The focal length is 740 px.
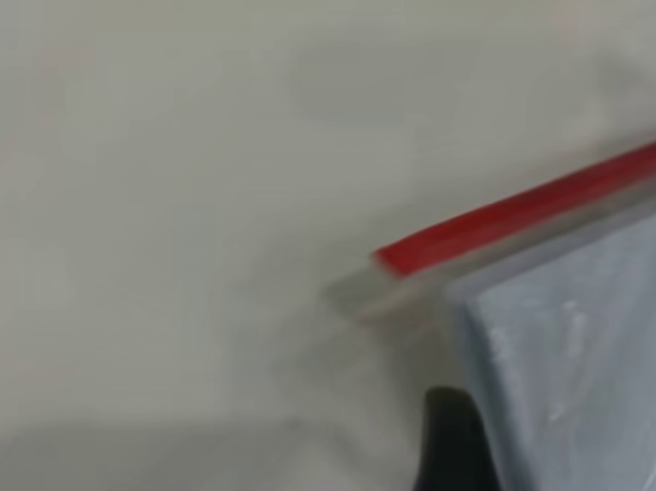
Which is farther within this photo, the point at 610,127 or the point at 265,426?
the point at 610,127

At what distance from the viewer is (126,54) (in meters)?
0.20

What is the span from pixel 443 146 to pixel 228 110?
0.06m

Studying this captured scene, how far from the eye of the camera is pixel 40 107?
189 mm

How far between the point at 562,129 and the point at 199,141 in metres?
0.10

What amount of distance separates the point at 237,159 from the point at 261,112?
0.052 ft

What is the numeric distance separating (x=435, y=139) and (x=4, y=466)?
0.444ft

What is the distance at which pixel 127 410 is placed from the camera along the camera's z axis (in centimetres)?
16.8

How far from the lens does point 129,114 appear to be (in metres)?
0.19

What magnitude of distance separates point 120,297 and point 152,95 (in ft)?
0.18

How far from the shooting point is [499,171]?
0.21 meters

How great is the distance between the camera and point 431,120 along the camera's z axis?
210mm

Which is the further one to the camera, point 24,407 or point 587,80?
point 587,80

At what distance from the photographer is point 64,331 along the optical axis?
0.17 metres

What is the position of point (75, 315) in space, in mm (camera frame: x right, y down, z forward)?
(-59, 16, 173)

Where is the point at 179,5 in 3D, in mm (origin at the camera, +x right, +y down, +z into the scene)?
(-41, -66, 206)

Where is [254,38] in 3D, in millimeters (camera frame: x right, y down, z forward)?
(-20, -57, 208)

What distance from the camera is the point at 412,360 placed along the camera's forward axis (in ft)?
0.61

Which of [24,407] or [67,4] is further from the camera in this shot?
[67,4]

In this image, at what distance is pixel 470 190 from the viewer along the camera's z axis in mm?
205

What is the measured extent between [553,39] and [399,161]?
0.217 feet
